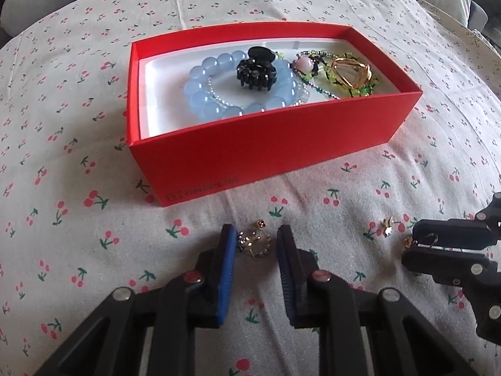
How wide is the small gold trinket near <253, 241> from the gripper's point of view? Side to side, the width of the small gold trinket near <253, 241> is about 0.6 inches.
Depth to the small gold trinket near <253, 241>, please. The distance from the camera to the small gold trinket near <253, 241> comes out to 4.6 inches.
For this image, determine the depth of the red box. The camera depth at the red box is 3.9 inches.
